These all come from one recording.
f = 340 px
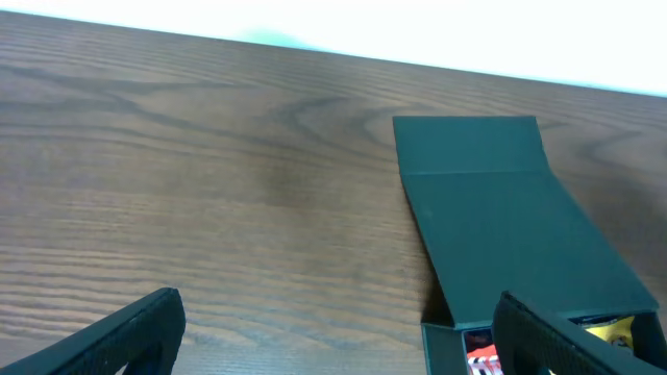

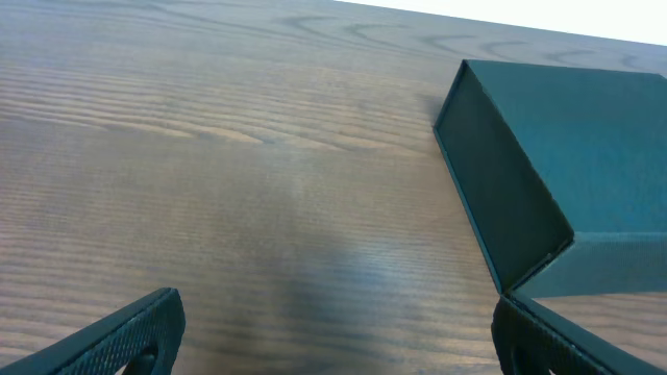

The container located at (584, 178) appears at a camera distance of 8.2 inches.
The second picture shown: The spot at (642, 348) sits 9.0 inches from the camera.
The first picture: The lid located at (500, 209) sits 14.7 inches from the camera.
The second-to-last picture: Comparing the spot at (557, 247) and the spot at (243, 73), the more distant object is the spot at (243, 73).
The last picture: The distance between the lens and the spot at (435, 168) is 12.5 inches.
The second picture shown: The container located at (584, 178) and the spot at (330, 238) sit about 6.7 inches from each other.
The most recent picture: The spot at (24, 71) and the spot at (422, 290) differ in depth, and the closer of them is the spot at (422, 290).
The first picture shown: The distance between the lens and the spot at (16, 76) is 14.8 inches.
